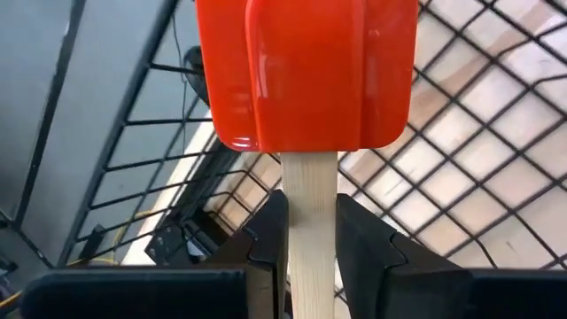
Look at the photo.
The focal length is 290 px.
Estimate the real-world distance between point (x=547, y=95) and point (x=218, y=242).
A) 632 millimetres
B) 263 millimetres
C) 170 millimetres
D) 408 millimetres

B) 263 millimetres

How far off is point (x=547, y=95) from whoever took this picture?
A) 484 millimetres
B) 335 millimetres
C) 232 millimetres
D) 160 millimetres

D) 160 millimetres

How far from the camera would you say point (x=517, y=115) is?
A) 93 millimetres
B) 168 millimetres

B) 168 millimetres

